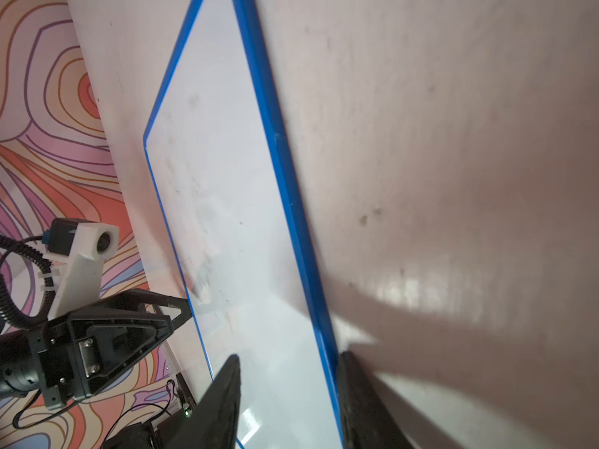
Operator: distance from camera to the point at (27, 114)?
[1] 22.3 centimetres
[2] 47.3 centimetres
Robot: [2]
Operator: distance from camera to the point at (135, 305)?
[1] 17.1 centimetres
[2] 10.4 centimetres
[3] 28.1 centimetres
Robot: [3]
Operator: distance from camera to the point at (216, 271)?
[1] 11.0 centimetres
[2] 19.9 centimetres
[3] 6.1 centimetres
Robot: [2]
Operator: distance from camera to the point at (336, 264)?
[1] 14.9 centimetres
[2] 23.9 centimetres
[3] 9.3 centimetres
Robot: [3]
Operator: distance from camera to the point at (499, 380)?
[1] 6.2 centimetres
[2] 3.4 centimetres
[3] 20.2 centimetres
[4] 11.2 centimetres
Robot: [1]
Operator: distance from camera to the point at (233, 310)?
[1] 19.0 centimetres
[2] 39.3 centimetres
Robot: [1]
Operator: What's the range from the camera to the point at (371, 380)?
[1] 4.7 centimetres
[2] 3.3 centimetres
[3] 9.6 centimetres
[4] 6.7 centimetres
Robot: [3]
